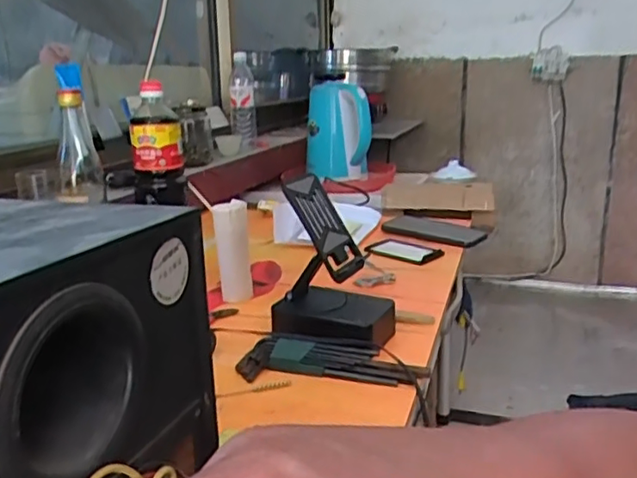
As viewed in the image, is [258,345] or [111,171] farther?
[111,171]

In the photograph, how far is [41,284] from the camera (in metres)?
0.182

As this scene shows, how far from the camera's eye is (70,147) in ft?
2.550

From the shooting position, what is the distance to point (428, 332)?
664mm

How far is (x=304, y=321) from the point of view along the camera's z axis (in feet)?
2.026

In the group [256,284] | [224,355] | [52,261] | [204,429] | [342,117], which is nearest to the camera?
[52,261]

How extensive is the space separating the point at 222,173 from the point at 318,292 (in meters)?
0.647

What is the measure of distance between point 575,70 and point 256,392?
4.645ft

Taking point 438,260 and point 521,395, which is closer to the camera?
point 438,260

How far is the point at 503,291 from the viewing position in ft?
6.421

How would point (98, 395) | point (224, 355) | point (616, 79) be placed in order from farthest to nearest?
1. point (616, 79)
2. point (224, 355)
3. point (98, 395)

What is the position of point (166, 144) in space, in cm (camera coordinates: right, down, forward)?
(-22.5, -14.1, 89.4)

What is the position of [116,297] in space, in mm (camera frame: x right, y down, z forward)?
(-72, 21, 213)

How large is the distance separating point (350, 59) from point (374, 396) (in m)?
1.835

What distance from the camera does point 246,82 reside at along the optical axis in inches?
58.85

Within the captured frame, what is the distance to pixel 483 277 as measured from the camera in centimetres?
205.3

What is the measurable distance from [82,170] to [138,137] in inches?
4.35

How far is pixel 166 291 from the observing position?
0.249 meters

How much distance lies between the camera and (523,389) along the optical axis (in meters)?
1.509

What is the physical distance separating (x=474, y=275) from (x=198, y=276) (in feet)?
6.189

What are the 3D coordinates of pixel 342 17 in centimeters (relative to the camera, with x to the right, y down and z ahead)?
(9.2, -86.5, 234.9)

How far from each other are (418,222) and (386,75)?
1164 millimetres

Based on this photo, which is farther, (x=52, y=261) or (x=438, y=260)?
(x=438, y=260)
